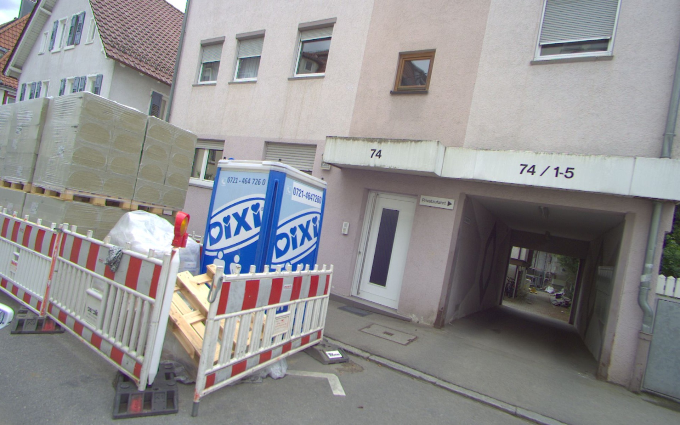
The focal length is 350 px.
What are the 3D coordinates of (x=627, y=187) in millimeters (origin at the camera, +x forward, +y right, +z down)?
(4690, 3834, -443)

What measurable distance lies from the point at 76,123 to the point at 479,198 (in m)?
6.10

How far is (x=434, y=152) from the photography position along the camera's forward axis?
224 inches

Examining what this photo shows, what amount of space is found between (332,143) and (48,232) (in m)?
4.50

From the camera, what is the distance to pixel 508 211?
8383 mm

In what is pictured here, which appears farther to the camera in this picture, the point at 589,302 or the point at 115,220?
the point at 589,302

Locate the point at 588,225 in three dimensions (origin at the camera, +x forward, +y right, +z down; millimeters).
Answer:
(7969, 5628, 71)

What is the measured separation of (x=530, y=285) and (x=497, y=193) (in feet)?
98.0

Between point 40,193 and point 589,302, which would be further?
point 589,302

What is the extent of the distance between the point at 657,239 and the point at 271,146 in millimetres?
7432

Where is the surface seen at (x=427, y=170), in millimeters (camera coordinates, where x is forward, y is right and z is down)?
(5735, 1410, -807)

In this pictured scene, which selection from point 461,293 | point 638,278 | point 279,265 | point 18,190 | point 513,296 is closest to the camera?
point 279,265

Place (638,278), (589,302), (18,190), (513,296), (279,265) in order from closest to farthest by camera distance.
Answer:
1. (279,265)
2. (638,278)
3. (18,190)
4. (589,302)
5. (513,296)

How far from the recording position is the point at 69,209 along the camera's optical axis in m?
4.39

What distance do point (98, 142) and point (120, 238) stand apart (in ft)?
4.47

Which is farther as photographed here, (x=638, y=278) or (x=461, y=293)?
(x=461, y=293)

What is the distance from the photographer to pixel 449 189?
6.20 metres

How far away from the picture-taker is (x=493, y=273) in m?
11.0

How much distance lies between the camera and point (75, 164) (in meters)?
4.40

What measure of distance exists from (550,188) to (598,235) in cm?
602

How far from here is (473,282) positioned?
27.3 ft

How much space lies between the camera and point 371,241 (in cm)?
714

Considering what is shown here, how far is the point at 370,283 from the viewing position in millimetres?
7045
